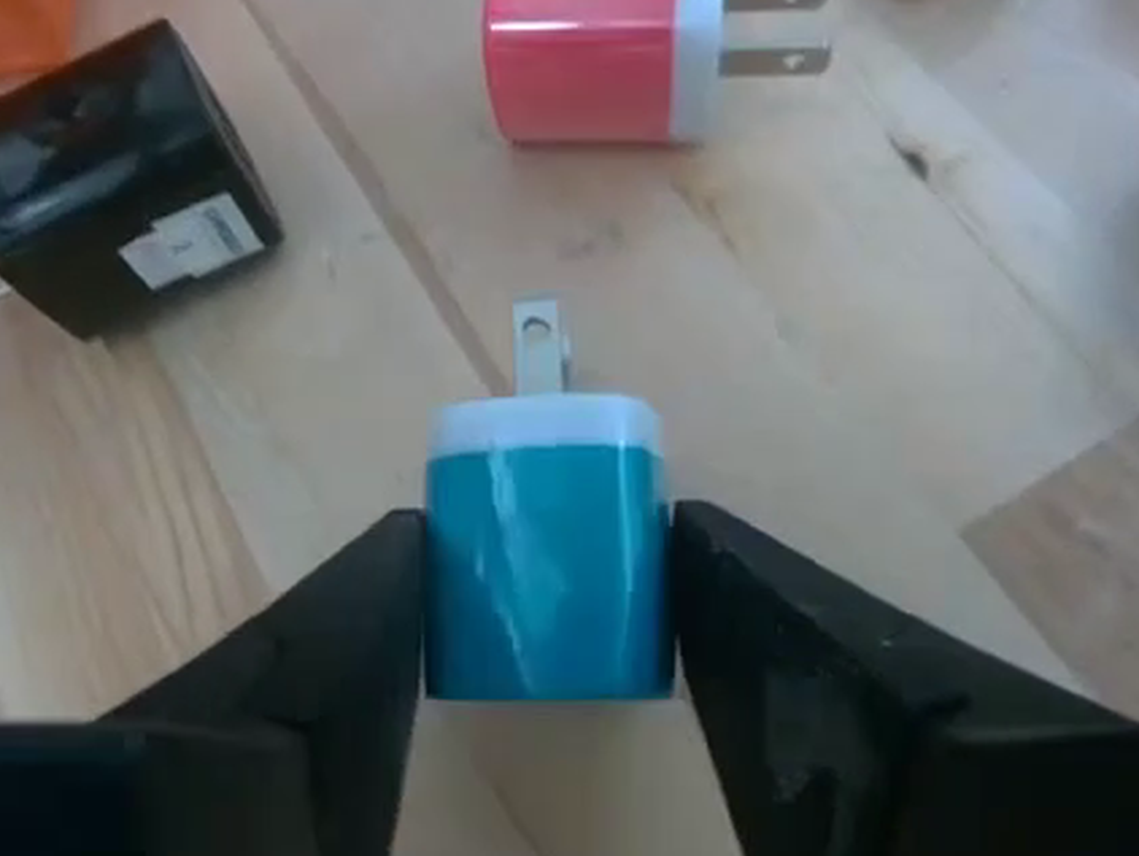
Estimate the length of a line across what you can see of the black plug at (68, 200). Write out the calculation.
Real span ≈ 3.7 cm
Edges: (14, 92), (129, 321)
Span in pixels = sqrt((129 - 14)^2 + (321 - 92)^2) = 256 px
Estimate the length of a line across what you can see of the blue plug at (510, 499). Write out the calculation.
Real span ≈ 2.7 cm
Edges: (427, 499), (665, 499)
Span in pixels = 665 - 427 = 238 px
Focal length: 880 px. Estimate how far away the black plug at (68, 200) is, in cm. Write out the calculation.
Distance from the camera = focal length * real span / span in pixels = 880 * 3.7 / 256 = 12.7 cm
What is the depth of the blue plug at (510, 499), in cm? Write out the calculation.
Distance from the camera = focal length * real span / span in pixels = 880 * 2.7 / 238 = 10.0 cm
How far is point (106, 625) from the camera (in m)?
0.13
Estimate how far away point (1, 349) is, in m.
0.15
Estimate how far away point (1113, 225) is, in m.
0.13
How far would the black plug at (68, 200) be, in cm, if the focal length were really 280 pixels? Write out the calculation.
Distance from the camera = focal length * real span / span in pixels = 280 * 3.7 / 256 = 4.0 cm
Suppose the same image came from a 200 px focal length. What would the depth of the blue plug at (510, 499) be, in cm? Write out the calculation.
Distance from the camera = focal length * real span / span in pixels = 200 * 2.7 / 238 = 2.3 cm
